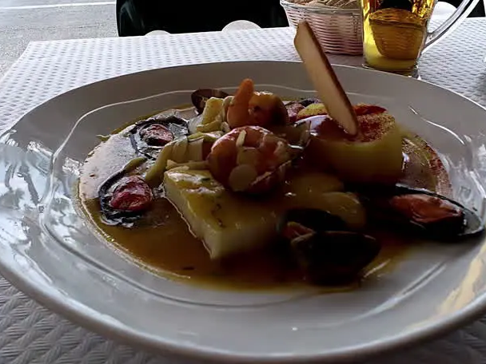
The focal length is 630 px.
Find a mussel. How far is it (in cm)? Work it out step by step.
Position in the image: (422, 212)
Edges: (361, 195), (484, 230)
Apparent size = sqrt((484 - 361)^2 + (230 - 195)^2) = 128 px
True size ≈ 6.0 cm
Distance = focal length * true size / apparent size = 630 * 6.0 / 128 = 29.5 cm
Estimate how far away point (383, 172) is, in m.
0.331
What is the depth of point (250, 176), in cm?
29.4
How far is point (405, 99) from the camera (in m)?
0.439
